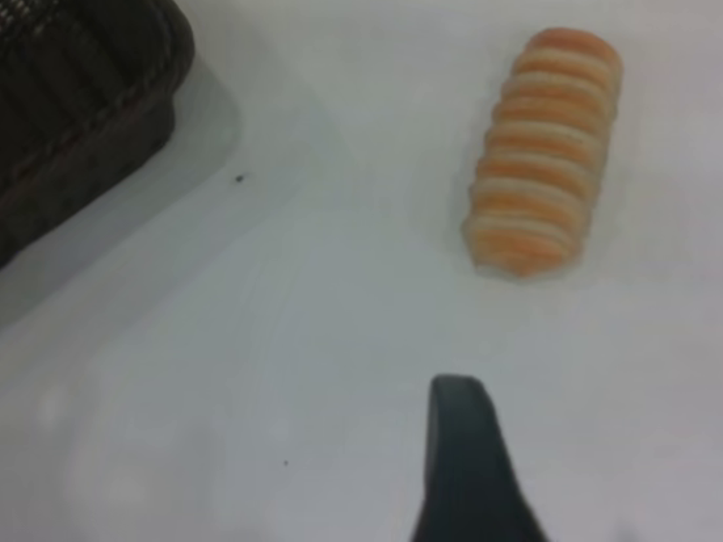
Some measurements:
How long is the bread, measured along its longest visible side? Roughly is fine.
Tip to tip, the bread measures about 144 millimeters.
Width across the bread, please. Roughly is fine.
The width of the bread is 64 millimeters.
